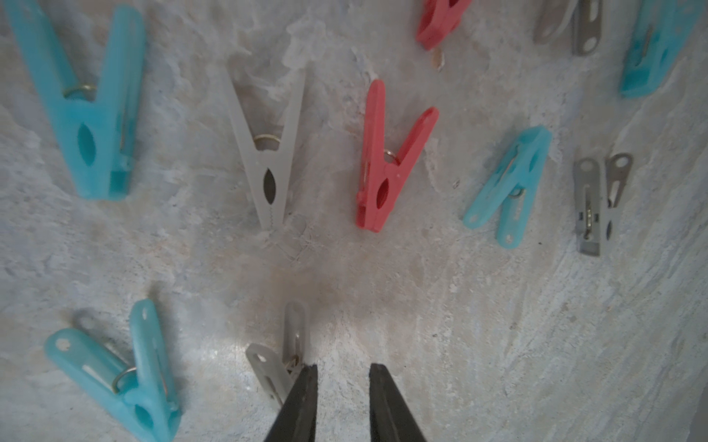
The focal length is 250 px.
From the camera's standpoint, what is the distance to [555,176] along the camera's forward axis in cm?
14.1

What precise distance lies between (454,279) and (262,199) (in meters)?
0.107

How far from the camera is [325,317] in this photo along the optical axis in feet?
0.395

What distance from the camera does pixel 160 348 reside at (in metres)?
0.101

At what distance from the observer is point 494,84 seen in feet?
0.397

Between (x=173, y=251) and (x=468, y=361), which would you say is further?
(x=468, y=361)

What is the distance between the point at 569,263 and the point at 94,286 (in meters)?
0.246

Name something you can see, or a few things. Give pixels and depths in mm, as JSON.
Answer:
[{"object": "grey peg", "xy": [268, 367], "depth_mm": 112}]

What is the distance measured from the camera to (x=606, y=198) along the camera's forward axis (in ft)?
0.451

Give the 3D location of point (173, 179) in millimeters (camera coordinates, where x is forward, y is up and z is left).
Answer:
(94, 19, 64)

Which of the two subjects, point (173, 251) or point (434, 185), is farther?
point (434, 185)

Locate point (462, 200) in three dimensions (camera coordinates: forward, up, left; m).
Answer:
(0.128, 0.016, -0.062)

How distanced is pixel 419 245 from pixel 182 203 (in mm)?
107

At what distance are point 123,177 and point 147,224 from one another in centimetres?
1.7

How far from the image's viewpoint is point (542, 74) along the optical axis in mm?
127

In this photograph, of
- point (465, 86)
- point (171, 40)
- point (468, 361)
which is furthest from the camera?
point (468, 361)

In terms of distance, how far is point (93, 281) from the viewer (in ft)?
0.307

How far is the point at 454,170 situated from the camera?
124 mm
